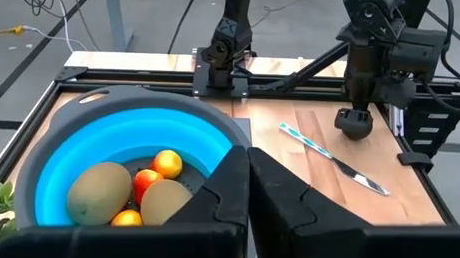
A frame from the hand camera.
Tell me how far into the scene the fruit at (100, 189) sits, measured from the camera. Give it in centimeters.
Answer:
It's roughly 29.4 cm from the lens.
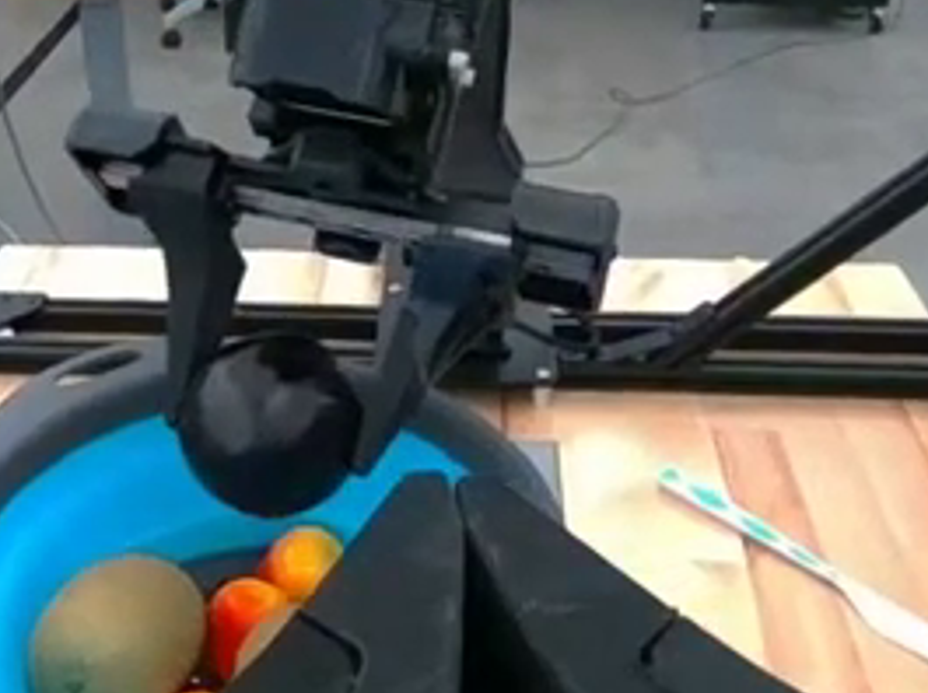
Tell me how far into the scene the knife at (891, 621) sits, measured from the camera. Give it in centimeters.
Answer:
It's roughly 62.4 cm from the lens.
